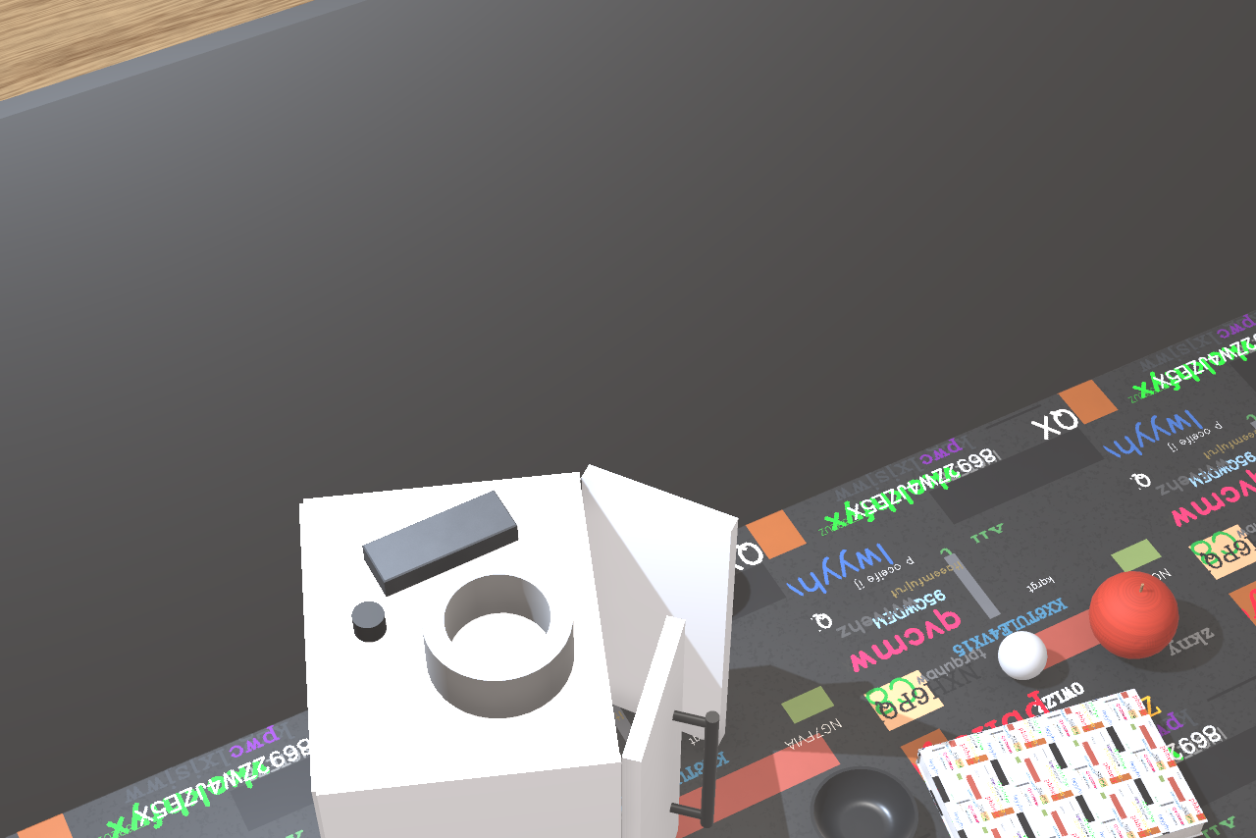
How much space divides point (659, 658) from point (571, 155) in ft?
2.15

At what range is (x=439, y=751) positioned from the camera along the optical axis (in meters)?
1.59

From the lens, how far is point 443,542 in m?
1.69

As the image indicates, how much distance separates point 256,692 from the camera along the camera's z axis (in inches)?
98.54

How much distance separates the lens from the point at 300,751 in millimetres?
1953

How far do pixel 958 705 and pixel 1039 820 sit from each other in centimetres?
14.1

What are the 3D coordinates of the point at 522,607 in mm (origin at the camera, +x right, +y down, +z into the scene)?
(-77, 138, 1660)

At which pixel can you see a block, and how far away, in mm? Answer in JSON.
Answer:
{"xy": [440, 543], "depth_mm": 1687}

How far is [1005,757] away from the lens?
1.92 meters

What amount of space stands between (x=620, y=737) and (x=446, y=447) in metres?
0.50

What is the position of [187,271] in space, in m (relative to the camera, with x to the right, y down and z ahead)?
(-0.390, -0.131, 2.006)

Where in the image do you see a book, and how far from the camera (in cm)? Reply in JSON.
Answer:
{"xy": [1064, 777], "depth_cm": 191.1}

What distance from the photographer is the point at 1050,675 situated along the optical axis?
6.574 feet

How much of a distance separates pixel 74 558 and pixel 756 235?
2.505 ft

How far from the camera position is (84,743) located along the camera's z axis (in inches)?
95.21

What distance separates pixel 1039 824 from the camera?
74.09 inches

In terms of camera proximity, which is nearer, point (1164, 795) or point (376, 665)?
point (376, 665)

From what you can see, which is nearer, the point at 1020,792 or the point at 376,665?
the point at 376,665

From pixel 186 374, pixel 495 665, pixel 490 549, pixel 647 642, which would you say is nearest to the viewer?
pixel 495 665
